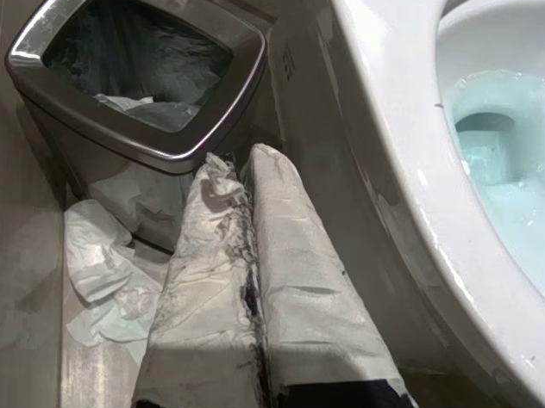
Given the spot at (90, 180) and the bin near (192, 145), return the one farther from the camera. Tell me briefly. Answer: The spot at (90, 180), by depth.
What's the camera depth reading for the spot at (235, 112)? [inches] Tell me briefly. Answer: Depth: 22.3 in.
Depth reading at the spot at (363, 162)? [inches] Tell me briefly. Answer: Looks like 16.9 in.
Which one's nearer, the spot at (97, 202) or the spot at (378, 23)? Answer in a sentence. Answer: The spot at (378, 23) is the nearer one.
